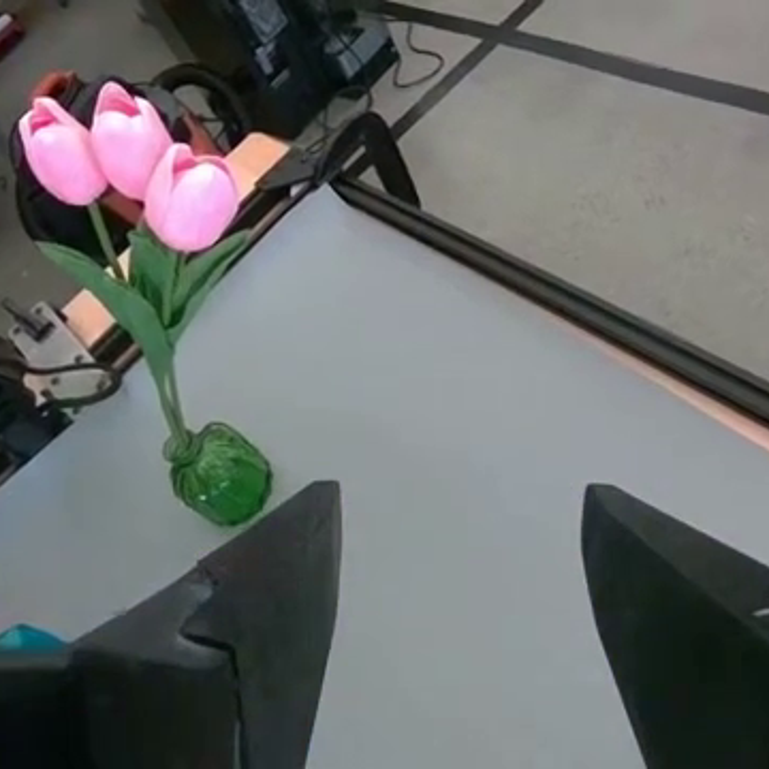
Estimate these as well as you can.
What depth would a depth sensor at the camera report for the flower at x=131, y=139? 0.287 m
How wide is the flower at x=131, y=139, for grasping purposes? 0.029 m
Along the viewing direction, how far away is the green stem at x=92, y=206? 0.320 m
